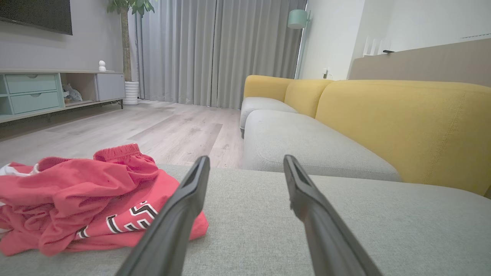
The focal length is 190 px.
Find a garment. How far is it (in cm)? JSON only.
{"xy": [84, 199], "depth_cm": 20.4}
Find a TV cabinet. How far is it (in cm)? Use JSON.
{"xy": [46, 91], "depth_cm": 151.5}
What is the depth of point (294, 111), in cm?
187.0
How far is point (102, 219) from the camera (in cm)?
22.6
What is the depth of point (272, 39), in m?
3.35
